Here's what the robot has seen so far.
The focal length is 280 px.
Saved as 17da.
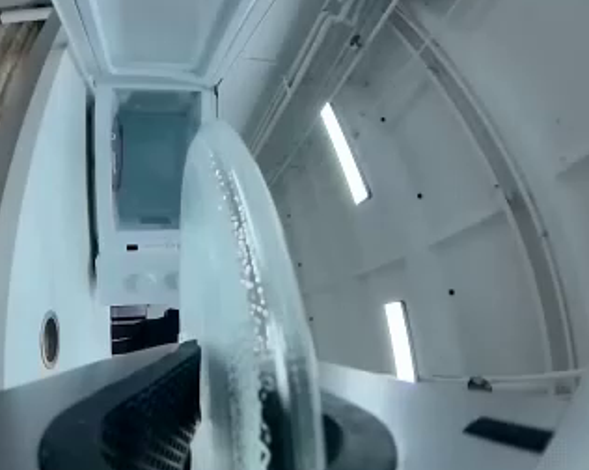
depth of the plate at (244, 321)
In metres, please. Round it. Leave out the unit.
0.08

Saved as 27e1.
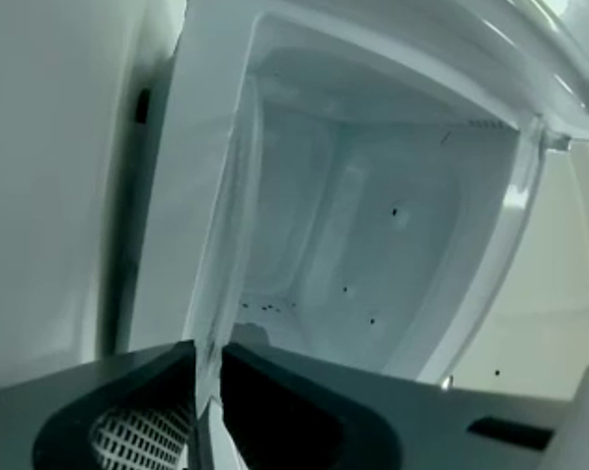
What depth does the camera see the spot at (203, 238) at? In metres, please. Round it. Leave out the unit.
0.11

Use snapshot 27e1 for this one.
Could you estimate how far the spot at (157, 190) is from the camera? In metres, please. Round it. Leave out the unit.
0.10

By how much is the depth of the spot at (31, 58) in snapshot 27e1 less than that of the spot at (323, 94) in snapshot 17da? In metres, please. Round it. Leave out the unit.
3.85

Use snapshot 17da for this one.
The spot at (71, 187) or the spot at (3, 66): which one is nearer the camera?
spot at (71, 187)

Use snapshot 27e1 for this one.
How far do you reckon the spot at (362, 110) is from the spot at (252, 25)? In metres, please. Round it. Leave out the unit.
0.22

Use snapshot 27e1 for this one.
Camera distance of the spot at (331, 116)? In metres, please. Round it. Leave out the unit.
0.34

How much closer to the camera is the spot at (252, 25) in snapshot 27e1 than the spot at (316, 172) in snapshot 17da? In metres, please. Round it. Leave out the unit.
4.78

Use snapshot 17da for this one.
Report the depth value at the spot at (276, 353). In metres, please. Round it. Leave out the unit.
0.07

